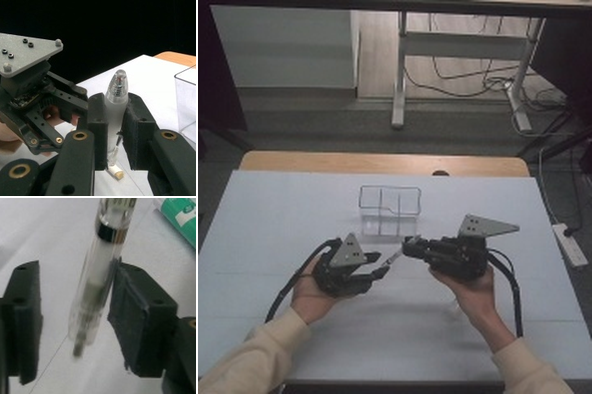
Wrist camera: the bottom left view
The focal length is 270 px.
Prompt: whether the surface at (67, 205) is farther from the viewer than the surface at (27, 342)
(yes/no)
Response: Yes.

Prompt: whether the surface at (141, 231) is farther from the viewer than the surface at (106, 241)
(yes/no)
Response: Yes.

Prompt: whether the surface at (132, 271) is farther from the viewer than the surface at (66, 201)
(yes/no)
Response: No.

Prompt: Straight-line distance, the surface at (27, 342) to the surface at (106, 241) (metres)? Leave out the unit.
Response: 0.044

Prompt: Is distance camera to the surface at (120, 370) smaller than 0.09 m? (yes/no)
Response: No.

